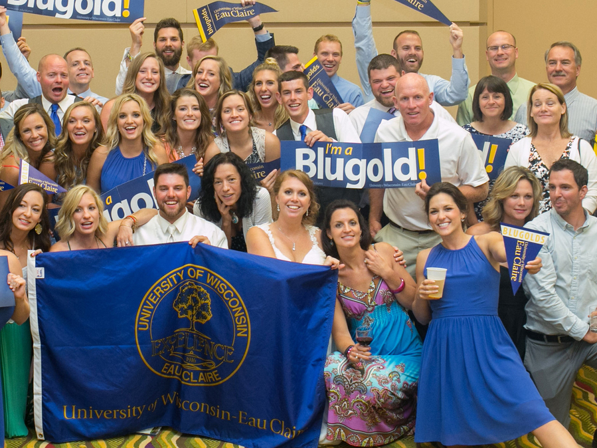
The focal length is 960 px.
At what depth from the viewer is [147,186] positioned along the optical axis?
4.91 meters

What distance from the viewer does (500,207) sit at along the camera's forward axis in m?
4.93

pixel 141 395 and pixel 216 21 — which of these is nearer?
pixel 141 395

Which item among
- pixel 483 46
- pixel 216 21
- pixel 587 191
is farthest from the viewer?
pixel 483 46

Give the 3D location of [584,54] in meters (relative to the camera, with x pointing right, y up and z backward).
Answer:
(2.76, 1.65, -9.73)

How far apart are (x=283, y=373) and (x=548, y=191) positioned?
6.10 ft

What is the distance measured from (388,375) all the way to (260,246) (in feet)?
2.86

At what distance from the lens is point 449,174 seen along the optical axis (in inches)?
211

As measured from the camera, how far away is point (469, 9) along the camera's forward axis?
924 centimetres

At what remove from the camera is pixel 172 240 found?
190 inches

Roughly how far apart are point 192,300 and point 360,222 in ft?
3.00

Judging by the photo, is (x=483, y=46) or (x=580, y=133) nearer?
(x=580, y=133)

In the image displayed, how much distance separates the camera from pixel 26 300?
4.36m

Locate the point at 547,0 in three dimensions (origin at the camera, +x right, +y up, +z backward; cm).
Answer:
(239, 216, -965)

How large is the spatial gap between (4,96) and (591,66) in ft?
19.0

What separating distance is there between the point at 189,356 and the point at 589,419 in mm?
2140

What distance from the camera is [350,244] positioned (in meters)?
4.71

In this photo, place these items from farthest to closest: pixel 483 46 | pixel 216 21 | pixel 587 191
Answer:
pixel 483 46
pixel 216 21
pixel 587 191

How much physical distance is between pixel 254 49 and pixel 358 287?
488 centimetres

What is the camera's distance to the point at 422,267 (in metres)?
4.72

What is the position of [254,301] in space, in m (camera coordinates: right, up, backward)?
(-0.21, -0.36, -4.51)

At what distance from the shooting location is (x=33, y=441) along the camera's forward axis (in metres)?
4.57

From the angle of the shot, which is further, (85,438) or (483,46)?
(483,46)
